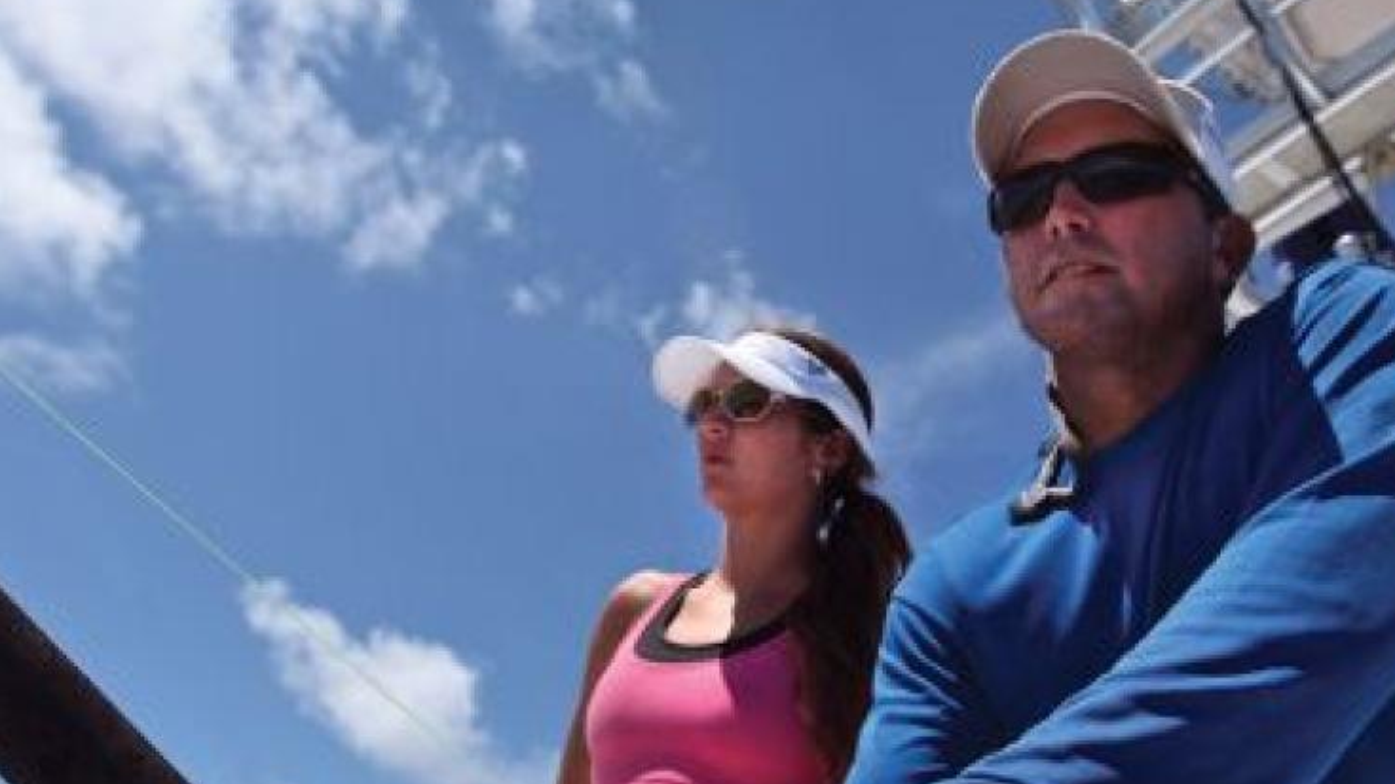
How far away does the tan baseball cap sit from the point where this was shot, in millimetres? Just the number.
1082

